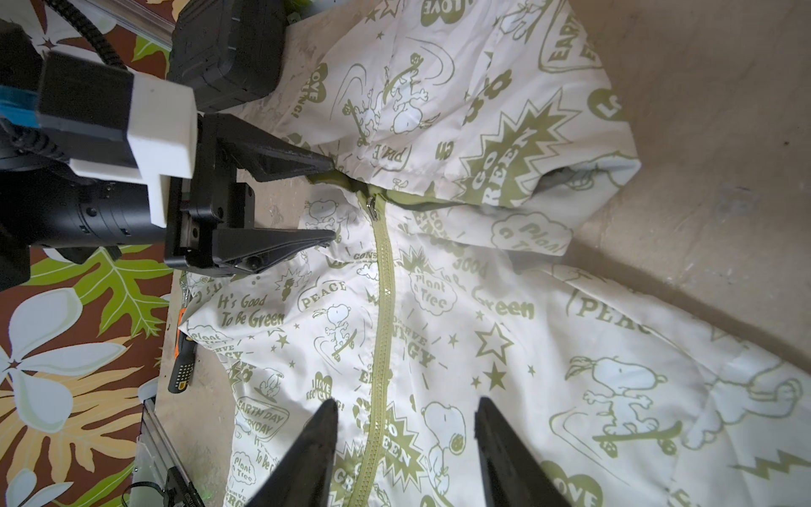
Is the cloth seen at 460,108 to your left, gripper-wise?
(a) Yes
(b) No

(b) No

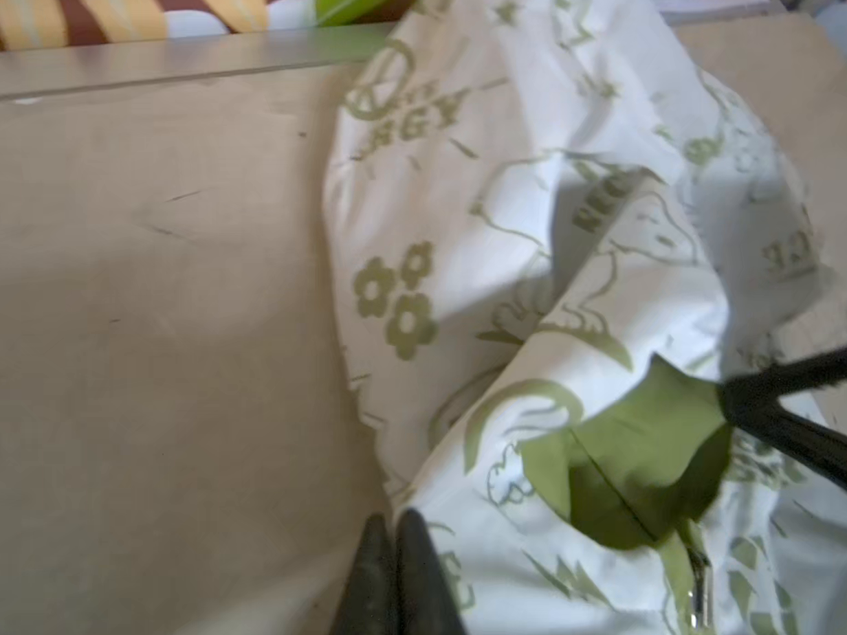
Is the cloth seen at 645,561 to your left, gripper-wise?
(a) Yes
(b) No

(b) No

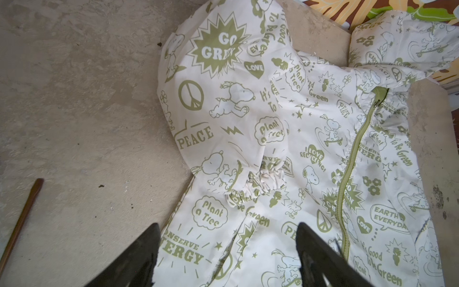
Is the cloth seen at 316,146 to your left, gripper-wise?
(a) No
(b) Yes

(a) No

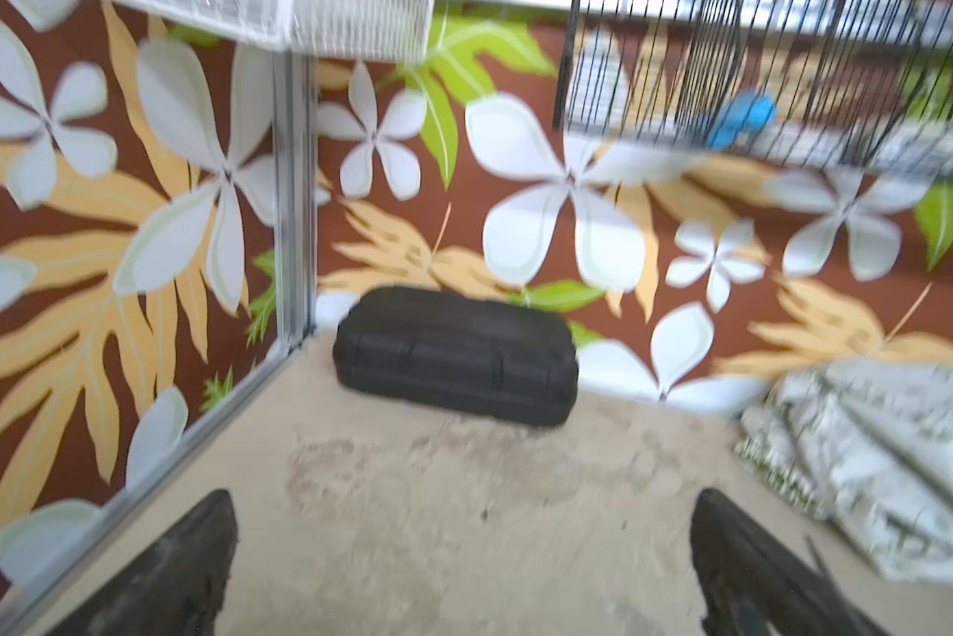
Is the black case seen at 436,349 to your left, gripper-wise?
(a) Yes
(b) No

(a) Yes

